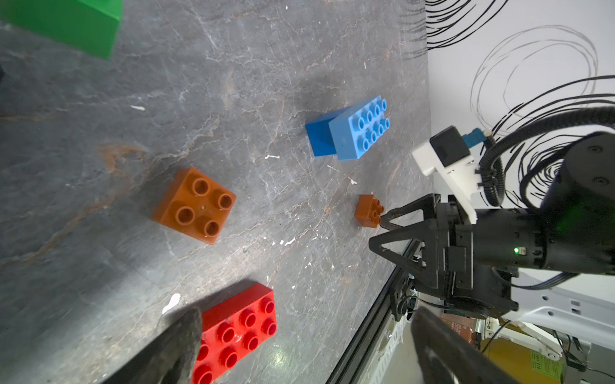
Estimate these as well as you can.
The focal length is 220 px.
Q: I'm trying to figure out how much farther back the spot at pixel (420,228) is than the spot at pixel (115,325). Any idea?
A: ~11.6 cm
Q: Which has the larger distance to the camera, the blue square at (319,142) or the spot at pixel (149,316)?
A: The blue square at (319,142)
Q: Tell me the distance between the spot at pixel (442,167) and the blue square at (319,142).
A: ~12.6 cm
